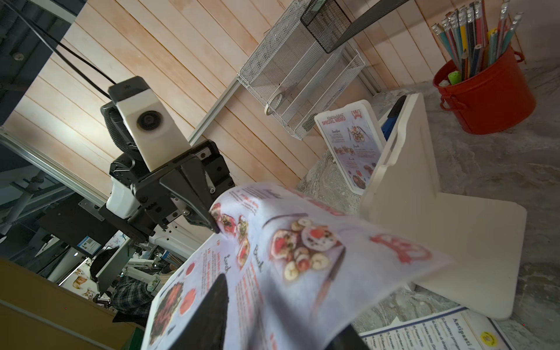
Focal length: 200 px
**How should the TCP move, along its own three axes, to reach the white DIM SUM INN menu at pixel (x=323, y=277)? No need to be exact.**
Should be 20 millimeters right, 24 millimeters up and 15 millimeters back.

